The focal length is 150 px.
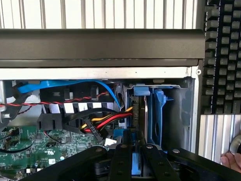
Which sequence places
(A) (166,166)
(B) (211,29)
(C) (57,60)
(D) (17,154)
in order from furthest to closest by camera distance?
(D) (17,154)
(B) (211,29)
(C) (57,60)
(A) (166,166)

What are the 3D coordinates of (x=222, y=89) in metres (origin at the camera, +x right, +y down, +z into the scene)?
(0.196, -0.002, 0.292)

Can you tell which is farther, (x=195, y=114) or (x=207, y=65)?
(x=207, y=65)

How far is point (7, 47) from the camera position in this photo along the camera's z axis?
141 millimetres

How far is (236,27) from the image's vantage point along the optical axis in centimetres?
28.3

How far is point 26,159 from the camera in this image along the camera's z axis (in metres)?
0.311

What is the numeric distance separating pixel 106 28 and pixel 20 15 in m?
0.259

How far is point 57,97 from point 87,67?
9.8 centimetres

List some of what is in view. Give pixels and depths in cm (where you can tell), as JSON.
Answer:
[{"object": "blue data cable", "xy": [55, 83]}, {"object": "disk", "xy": [144, 115], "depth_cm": 17.2}]

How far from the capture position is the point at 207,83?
29.0 centimetres

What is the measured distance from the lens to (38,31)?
14.5 cm

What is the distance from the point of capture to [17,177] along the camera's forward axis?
1.013 feet

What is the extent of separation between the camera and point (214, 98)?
0.300m

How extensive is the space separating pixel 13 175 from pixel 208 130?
16.86 inches

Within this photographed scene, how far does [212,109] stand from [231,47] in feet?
0.401

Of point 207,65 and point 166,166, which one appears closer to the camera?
point 166,166

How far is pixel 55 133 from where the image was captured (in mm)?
308

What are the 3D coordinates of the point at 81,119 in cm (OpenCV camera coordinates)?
(-5.9, 4.4, 22.9)
